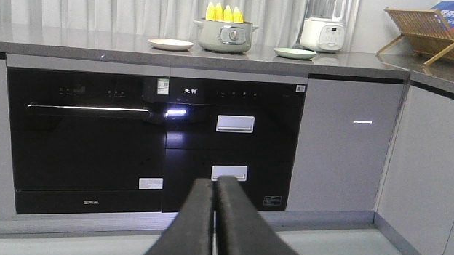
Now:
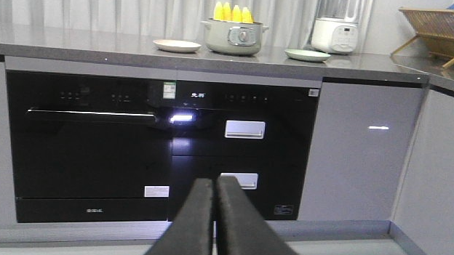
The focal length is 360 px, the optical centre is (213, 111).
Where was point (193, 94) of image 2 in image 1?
[186, 90]
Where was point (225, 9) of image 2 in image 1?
[217, 9]
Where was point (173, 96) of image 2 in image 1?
[167, 92]
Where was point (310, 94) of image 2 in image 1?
[297, 89]
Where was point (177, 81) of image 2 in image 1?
[171, 77]
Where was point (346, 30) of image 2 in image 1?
[333, 29]
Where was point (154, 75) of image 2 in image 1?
[149, 72]
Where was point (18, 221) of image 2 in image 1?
[17, 212]
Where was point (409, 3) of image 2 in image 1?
[394, 3]
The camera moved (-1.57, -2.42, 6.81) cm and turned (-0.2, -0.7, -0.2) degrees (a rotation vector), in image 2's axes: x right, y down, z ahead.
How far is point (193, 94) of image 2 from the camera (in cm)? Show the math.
Same point in image 1: (186, 90)
Lens distortion: small
Without the rotation = (186, 90) rotated by (0.2, 0.7, 0.2) degrees = (190, 89)
Shift in y = 89 - 94 = -5 px, too small to triangulate
Estimated depth ≈ 139.0 cm
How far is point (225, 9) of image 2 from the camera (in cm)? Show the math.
Same point in image 1: (217, 9)
Lens distortion: small
Without the rotation = (217, 9) rotated by (0.2, 0.7, 0.2) degrees = (222, 8)
Shift in x = 222 - 225 = -3 px, too small to triangulate
Estimated depth ≈ 159.5 cm
